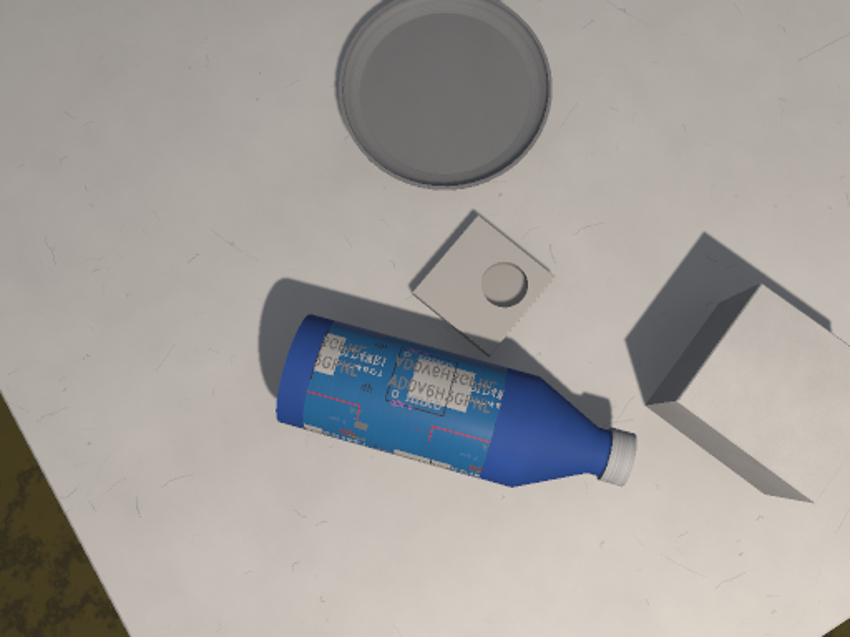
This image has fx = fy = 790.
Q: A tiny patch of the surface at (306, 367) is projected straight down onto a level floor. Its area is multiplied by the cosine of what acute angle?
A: 1°
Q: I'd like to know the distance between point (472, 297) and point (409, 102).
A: 13.3 cm
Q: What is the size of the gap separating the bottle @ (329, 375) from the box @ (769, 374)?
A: 2.2 cm
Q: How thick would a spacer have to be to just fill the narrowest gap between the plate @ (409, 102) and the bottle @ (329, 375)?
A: 9.7 cm
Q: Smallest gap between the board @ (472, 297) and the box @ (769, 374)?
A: 8.8 cm
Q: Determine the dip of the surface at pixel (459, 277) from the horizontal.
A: 0°
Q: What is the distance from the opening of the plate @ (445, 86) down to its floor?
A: 0.8 cm
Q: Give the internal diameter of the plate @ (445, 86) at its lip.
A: 12.8 cm
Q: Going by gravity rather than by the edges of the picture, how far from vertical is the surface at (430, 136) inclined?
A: 90°
